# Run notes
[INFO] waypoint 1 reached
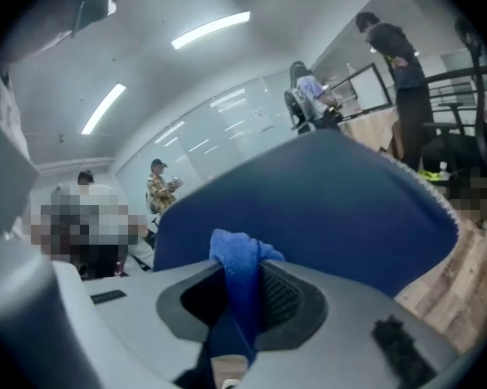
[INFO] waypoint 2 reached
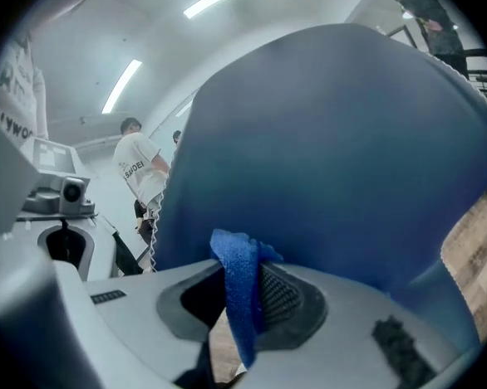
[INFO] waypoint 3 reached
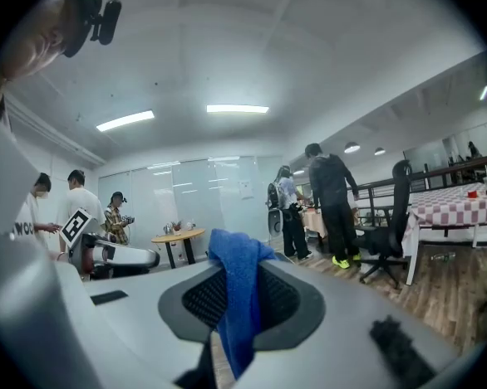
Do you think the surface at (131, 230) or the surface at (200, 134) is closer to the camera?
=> The surface at (131, 230)
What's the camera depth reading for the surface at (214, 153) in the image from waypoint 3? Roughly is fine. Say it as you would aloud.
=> Three hundred nineteen centimetres
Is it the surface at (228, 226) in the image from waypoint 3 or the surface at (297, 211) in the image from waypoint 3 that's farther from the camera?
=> The surface at (228, 226) in the image from waypoint 3
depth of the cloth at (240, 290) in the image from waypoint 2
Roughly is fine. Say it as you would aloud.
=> Eight centimetres
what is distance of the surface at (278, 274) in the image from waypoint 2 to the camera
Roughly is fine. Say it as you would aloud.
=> Seven centimetres
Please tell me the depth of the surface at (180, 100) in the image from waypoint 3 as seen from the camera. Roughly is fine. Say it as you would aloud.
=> Two hundred thirty-two centimetres
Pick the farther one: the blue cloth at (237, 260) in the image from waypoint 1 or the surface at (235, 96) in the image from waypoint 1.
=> The surface at (235, 96) in the image from waypoint 1
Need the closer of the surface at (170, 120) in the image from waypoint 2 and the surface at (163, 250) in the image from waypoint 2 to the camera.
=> The surface at (163, 250) in the image from waypoint 2
